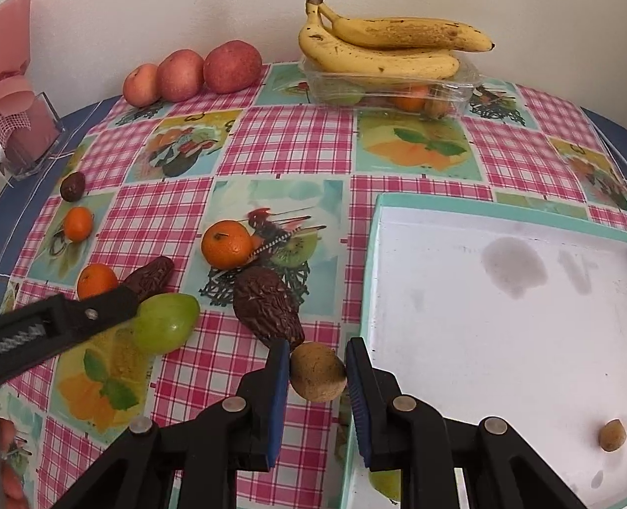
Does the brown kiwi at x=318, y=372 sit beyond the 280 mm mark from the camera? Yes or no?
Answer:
No
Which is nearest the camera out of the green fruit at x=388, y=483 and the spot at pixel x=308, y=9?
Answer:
The green fruit at x=388, y=483
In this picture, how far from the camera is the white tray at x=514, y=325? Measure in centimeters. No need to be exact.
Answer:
Approx. 17 cm
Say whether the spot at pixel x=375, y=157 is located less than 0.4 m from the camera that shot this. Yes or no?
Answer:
Yes
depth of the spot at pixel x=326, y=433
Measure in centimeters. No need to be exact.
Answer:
Approx. 16 cm
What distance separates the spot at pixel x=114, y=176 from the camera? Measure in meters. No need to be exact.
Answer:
Approx. 0.29 m
